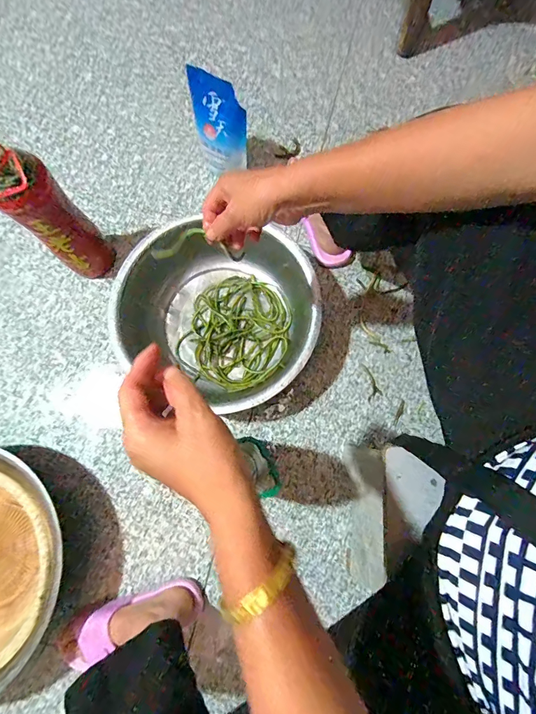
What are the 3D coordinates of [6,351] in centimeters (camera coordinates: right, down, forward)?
(-49.5, -1.0, 71.5)

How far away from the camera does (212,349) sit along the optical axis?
2.306ft

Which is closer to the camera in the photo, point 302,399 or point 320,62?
point 302,399

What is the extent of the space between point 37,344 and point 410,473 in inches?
27.08

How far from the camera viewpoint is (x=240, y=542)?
8.73 inches

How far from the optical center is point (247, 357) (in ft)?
2.305

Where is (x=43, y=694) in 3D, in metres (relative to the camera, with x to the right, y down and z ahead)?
(-0.362, 0.545, 0.609)

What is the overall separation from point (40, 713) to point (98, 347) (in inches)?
23.61

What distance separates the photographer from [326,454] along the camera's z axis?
67.1 centimetres

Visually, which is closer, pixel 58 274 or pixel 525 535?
pixel 525 535

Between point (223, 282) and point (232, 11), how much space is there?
66.0 centimetres

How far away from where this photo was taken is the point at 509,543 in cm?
27.5

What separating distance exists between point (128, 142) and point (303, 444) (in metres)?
0.727

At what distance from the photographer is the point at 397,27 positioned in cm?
86.7

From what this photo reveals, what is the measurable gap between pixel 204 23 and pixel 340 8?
1.011ft

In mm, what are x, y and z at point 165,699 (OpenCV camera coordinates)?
(-119, 396, 436)

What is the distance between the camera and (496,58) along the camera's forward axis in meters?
0.832

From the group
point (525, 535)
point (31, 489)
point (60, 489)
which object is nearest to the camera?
point (525, 535)

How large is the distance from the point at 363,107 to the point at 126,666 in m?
1.056

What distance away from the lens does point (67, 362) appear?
28.06 inches

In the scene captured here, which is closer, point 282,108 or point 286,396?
point 286,396

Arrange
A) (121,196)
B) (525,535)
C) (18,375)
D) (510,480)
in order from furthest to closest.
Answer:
(121,196) > (18,375) > (510,480) > (525,535)

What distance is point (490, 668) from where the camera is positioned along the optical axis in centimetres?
27.5
